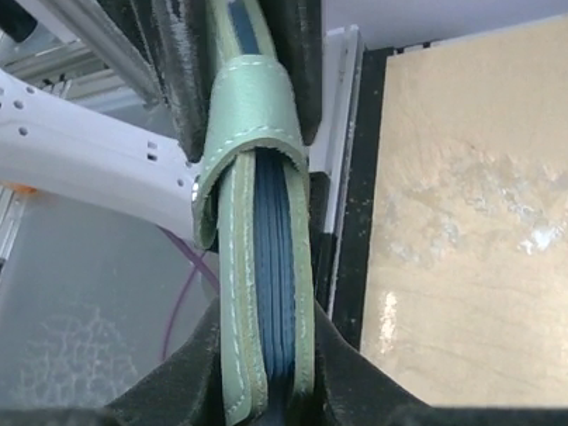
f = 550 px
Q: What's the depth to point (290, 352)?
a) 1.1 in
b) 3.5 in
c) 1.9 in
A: b
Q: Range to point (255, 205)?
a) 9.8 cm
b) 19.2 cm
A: a
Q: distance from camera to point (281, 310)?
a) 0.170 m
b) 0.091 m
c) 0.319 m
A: b
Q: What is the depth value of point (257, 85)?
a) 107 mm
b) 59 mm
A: a
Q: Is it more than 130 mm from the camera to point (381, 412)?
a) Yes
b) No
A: b
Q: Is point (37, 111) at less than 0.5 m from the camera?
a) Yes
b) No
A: a
